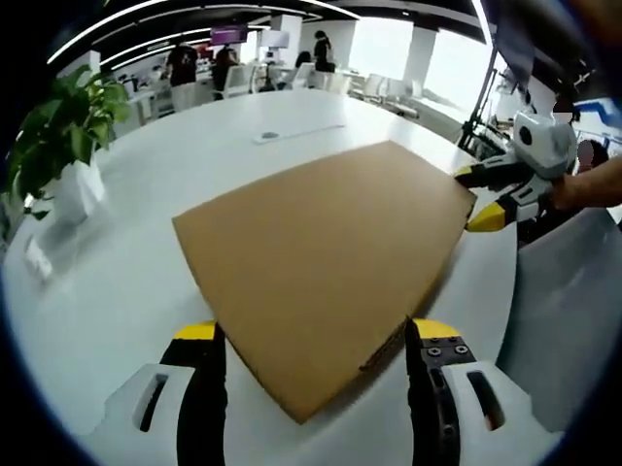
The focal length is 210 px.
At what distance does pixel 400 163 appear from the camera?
222 mm

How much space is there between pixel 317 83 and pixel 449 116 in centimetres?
229.9

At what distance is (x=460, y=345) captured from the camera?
69 mm

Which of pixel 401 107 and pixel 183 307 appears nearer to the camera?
pixel 183 307

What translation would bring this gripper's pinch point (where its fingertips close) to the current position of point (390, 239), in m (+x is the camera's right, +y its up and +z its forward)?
(0.052, 0.045, 0.011)

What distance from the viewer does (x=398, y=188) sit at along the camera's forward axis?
0.591 feet

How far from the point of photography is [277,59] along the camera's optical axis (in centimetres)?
278.7

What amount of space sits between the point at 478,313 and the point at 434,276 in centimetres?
17.8

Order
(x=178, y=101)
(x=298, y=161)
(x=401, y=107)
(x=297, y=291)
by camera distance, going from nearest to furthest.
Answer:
1. (x=297, y=291)
2. (x=298, y=161)
3. (x=178, y=101)
4. (x=401, y=107)

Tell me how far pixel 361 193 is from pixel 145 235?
29.0 centimetres

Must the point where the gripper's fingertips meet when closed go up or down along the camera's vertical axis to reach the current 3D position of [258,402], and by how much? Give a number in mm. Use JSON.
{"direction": "down", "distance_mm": 95}

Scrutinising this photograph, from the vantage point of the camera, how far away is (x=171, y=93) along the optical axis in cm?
164.1

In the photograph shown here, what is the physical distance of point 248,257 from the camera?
111mm

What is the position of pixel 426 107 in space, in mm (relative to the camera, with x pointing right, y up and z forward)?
(1223, 1401, 1765)

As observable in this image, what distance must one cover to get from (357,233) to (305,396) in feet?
0.333

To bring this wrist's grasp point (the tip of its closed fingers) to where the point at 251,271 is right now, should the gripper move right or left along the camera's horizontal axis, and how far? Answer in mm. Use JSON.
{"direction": "left", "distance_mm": 33}

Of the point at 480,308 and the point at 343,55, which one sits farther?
the point at 343,55

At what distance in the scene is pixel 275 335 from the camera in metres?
0.085

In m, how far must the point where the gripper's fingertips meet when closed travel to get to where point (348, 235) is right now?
0.054

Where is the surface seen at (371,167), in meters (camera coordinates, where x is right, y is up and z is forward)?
(0.056, 0.066, 0.198)

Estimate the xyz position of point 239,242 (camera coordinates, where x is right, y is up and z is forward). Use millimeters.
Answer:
(-46, -6, 117)

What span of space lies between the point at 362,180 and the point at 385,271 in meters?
0.094

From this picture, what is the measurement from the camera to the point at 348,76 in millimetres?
3554

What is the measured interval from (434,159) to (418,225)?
48.2 centimetres

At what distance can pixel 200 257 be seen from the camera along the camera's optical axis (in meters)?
0.107

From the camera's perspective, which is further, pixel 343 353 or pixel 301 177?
pixel 301 177

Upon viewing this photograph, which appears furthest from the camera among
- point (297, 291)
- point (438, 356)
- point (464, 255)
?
point (464, 255)
